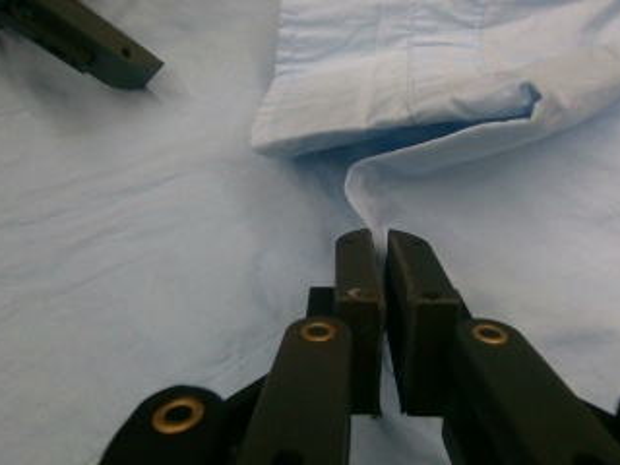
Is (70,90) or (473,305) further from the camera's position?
(70,90)

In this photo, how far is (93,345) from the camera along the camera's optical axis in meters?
0.126

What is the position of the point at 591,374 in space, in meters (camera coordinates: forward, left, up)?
(0.113, -0.079, -0.040)

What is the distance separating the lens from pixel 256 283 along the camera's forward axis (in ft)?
0.427

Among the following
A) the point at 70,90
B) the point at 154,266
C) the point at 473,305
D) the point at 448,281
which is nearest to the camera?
the point at 448,281

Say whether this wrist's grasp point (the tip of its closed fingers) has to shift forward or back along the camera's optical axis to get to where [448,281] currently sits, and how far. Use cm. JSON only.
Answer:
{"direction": "back", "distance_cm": 3.3}

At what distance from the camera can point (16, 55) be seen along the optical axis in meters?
0.173

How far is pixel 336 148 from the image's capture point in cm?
13.3

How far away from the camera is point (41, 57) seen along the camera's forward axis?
0.171m

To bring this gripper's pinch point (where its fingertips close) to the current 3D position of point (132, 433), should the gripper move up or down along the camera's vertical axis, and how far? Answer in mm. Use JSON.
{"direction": "down", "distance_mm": 19}

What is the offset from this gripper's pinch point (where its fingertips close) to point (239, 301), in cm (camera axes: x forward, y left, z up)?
(1.7, 3.7, -1.4)

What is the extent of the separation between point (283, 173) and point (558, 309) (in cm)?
9.6

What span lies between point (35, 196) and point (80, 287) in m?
0.039

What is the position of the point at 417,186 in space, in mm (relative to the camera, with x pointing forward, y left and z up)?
(124, -32, 14)

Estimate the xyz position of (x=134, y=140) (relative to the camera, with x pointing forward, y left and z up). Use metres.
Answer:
(0.154, 0.062, 0.033)

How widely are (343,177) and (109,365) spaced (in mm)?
87

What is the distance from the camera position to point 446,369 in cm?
7.3

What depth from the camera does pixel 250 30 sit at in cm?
17.2

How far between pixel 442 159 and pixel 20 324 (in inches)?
5.26

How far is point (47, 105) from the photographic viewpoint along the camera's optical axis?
0.532ft

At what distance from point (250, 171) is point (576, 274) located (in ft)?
0.359

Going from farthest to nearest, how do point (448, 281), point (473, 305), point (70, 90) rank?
point (70, 90)
point (473, 305)
point (448, 281)

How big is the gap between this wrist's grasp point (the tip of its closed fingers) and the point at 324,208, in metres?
0.028

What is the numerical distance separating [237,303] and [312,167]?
4.8cm

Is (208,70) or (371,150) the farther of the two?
(208,70)

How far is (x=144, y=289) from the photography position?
0.432 ft
